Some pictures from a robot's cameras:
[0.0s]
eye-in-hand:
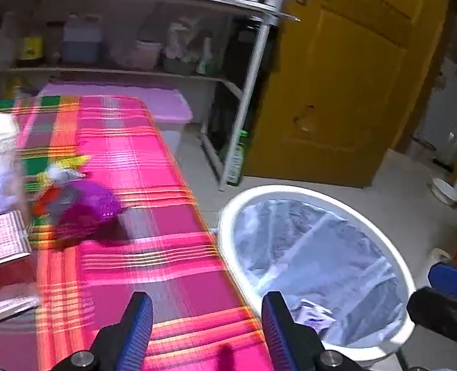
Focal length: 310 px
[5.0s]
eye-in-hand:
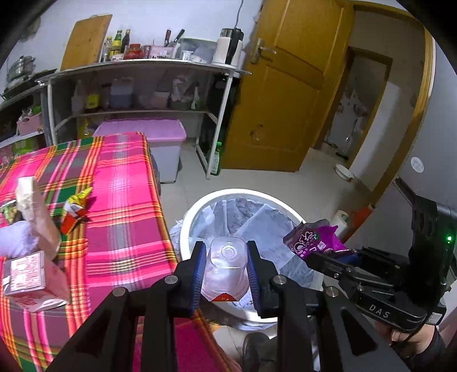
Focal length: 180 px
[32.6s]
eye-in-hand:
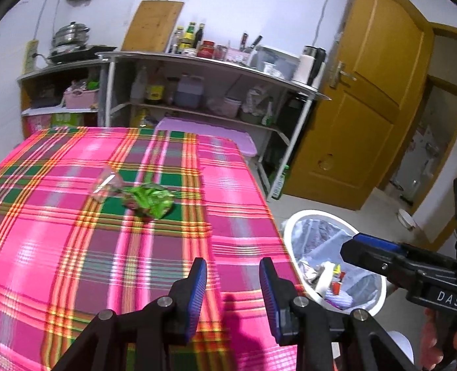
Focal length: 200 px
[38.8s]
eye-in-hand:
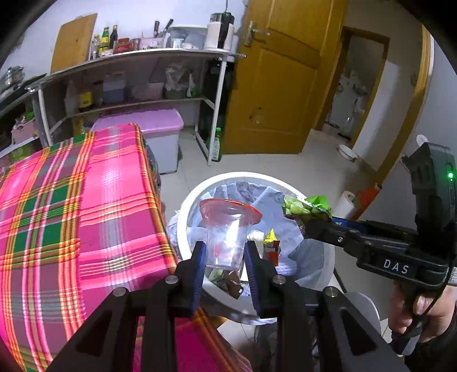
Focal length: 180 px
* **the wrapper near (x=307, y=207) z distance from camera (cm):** 15
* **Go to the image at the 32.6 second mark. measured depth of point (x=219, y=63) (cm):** 80
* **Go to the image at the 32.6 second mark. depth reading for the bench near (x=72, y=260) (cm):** 16
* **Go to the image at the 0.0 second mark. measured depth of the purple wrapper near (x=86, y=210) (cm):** 18
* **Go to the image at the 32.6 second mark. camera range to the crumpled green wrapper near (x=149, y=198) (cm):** 22
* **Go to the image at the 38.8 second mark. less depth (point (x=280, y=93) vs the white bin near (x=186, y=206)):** white bin near (x=186, y=206)
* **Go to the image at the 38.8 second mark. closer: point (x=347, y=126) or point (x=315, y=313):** point (x=315, y=313)
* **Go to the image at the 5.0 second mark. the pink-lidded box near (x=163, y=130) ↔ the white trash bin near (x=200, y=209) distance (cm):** 79
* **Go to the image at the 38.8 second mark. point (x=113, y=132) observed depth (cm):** 32
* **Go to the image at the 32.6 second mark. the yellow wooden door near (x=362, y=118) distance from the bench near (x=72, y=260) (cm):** 148
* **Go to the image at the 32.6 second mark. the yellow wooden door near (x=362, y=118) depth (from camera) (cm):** 107
